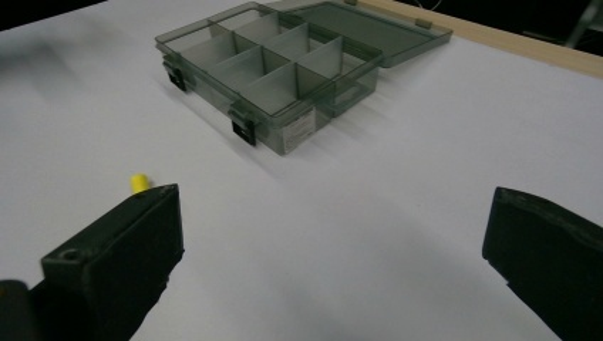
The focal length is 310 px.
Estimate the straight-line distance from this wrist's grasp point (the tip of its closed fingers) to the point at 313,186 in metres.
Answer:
0.120

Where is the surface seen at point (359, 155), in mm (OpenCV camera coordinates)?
(47, -12, 250)

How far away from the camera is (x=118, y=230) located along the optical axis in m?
0.064

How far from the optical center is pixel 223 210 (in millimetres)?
223

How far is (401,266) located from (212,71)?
220 mm

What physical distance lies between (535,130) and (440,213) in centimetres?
12.9

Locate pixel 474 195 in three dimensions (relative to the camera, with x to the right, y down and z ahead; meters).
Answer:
(0.123, 0.018, 0.219)

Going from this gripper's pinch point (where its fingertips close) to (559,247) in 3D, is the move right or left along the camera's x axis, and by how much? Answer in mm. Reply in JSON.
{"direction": "right", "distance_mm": 47}

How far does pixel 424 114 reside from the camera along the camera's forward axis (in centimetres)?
27.8

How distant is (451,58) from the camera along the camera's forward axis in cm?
33.5

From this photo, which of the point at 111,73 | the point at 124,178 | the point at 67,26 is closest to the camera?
the point at 124,178

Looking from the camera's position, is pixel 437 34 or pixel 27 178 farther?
pixel 437 34

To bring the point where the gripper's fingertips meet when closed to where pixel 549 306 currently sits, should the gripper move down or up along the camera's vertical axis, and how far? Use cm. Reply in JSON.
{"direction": "down", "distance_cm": 2.4}

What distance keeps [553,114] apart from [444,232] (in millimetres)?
170

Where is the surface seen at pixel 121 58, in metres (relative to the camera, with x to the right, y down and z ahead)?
(-0.223, -0.138, 0.381)

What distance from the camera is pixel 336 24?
1.315 feet

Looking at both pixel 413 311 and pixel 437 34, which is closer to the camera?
pixel 413 311

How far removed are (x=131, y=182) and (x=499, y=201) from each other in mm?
236

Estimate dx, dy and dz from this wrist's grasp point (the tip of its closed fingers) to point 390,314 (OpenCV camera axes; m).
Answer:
(0.041, 0.074, 0.058)

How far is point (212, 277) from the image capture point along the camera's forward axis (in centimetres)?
19.1

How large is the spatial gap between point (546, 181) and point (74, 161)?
1.241 feet

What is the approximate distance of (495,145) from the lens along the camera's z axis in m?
0.248

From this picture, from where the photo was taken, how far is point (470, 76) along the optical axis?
12.30 inches

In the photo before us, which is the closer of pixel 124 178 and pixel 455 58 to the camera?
pixel 124 178

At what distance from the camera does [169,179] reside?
0.246 m

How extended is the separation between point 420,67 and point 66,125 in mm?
364

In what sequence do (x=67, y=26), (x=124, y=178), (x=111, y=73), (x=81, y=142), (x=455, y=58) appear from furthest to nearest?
1. (x=67, y=26)
2. (x=111, y=73)
3. (x=455, y=58)
4. (x=81, y=142)
5. (x=124, y=178)
